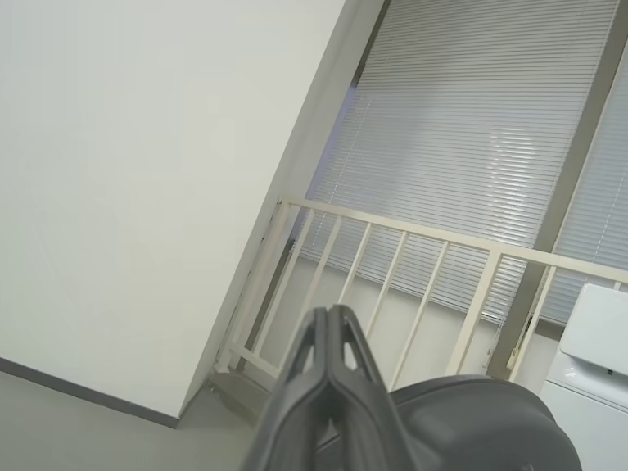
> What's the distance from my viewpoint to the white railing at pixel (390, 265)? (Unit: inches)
Approx. 51.5 in
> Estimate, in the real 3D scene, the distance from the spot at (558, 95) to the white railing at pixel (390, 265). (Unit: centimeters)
Approx. 74.7 cm
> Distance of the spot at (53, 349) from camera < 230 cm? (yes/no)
Yes
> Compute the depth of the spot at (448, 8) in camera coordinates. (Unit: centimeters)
Approx. 152.3 cm
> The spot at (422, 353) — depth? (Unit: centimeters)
Approx. 116.8 cm
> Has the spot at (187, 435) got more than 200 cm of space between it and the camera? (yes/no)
No
